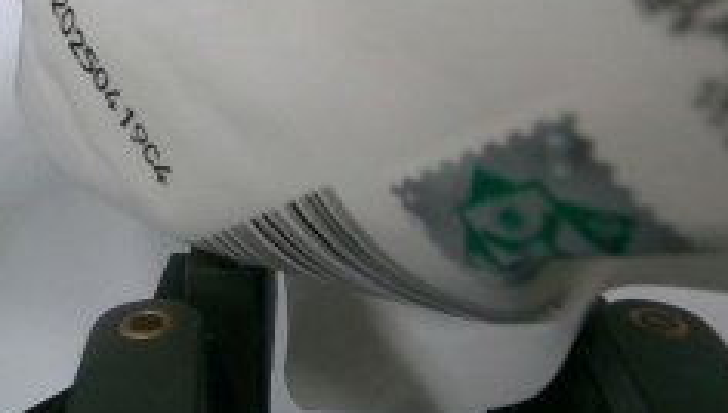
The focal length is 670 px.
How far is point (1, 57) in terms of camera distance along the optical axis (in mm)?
285

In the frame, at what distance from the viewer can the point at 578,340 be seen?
80mm

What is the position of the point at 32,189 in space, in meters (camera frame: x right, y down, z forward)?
(-0.111, -0.006, 0.215)

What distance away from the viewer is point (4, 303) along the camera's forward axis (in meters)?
0.19

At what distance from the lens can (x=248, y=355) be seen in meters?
0.08

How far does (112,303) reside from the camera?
0.559ft

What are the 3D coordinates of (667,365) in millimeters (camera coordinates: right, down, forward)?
(29, 15, 69)

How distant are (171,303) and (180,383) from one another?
0.01 metres

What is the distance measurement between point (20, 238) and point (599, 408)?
0.606 ft

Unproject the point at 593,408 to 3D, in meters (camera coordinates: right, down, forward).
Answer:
(0.025, 0.022, 0.076)

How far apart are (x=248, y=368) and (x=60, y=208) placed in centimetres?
15.0

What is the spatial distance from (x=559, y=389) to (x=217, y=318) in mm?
41

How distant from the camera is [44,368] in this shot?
0.546 ft

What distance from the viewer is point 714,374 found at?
0.07 metres

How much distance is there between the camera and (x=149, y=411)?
0.06 meters

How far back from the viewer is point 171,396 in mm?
62
